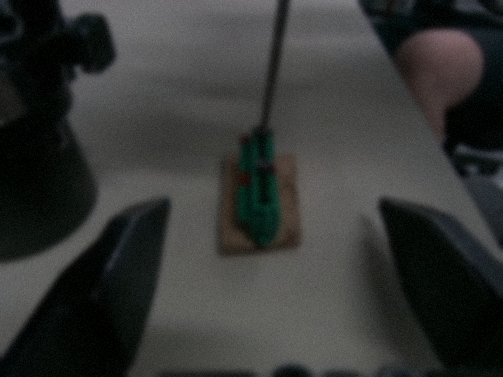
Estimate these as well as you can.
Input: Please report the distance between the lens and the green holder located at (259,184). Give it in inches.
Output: 4.1 inches.
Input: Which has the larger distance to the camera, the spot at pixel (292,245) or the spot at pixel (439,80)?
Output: The spot at pixel (439,80).
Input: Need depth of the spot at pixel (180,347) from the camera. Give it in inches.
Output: 3.1 inches.
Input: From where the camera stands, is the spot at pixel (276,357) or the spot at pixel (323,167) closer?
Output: The spot at pixel (276,357).
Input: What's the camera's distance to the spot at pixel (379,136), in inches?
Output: 5.8 inches.
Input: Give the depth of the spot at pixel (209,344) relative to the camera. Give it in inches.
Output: 3.1 inches.
